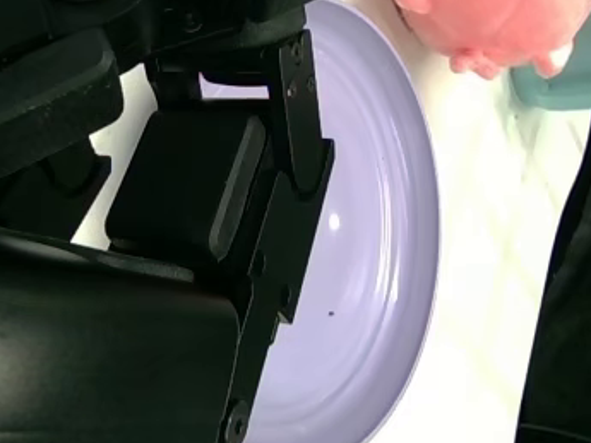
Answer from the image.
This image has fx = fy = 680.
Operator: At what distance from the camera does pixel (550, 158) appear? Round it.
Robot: Approximately 61 centimetres.
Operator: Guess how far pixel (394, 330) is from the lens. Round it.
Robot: 36 centimetres.
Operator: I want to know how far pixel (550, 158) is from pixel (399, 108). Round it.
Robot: Straight line: 30 centimetres.
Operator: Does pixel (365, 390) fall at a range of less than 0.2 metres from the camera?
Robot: No.
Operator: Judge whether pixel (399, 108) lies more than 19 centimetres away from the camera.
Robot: Yes.
